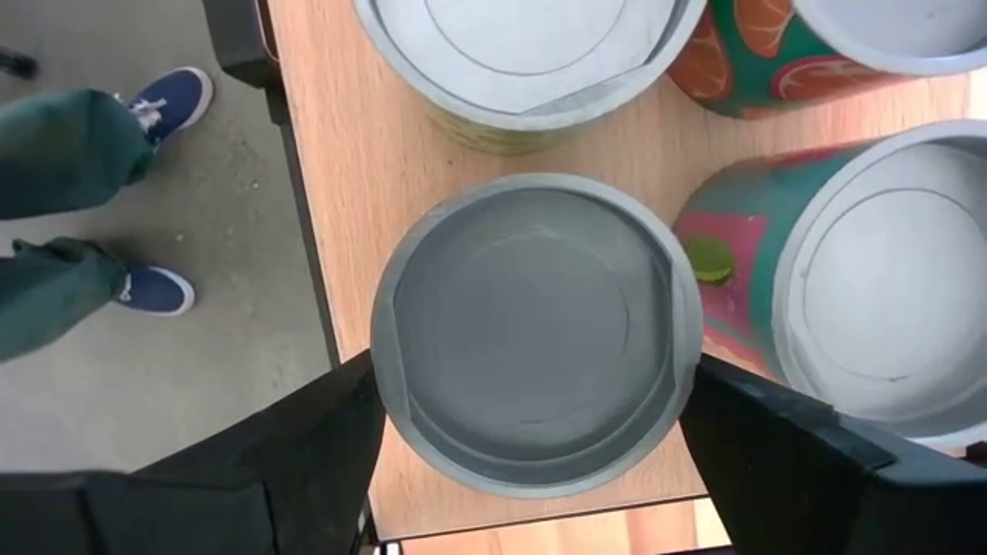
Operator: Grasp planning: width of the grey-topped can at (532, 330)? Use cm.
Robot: 6.3 cm.
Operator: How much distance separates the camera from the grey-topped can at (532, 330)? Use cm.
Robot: 10.1 cm.
